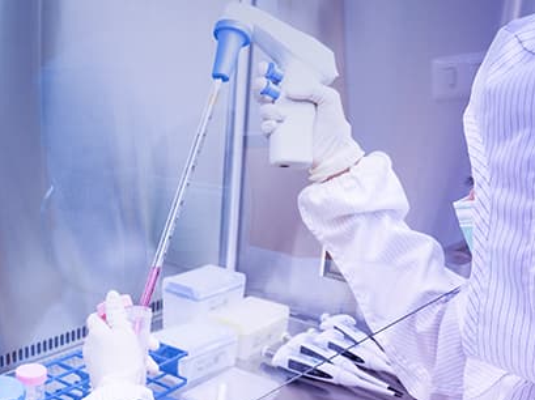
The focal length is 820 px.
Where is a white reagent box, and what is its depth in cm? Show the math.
Pixel: (199, 293)
Endpoints: (164, 307), (245, 275)
Span in pixels = √((245 - 164)² + (307 - 275)²) = 87 px
Real span ≈ 11.0 cm
Distance = focal length · real span / span in pixels = 820 · 11.0 / 87 = 103.7 cm
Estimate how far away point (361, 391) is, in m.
0.990
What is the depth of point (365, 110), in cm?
104.0
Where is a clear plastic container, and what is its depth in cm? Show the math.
Pixel: (202, 348)
Endpoints: (156, 337), (237, 353)
Span in pixels = √((237 - 156)² + (353 - 337)²) = 83 px
Real span ≈ 9.6 cm
Distance = focal length · real span / span in pixels = 820 · 9.6 / 83 = 94.8 cm
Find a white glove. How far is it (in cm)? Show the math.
Pixel: (323, 131)
Endpoints: (260, 66), (353, 165)
Span in pixels = √((353 - 260)² + (165 - 66)²) = 136 px
Real span ≈ 15.1 cm
Distance = focal length · real span / span in pixels = 820 · 15.1 / 136 = 91.0 cm
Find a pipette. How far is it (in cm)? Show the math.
Pixel: (179, 196)
Endpoints: (143, 303), (216, 79)
Span in pixels = √((216 - 143)² + (303 - 79)²) = 236 px
Real span ≈ 28.6 cm
Distance = focal length · real span / span in pixels = 820 · 28.6 / 236 = 99.4 cm
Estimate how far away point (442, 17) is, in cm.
101.2
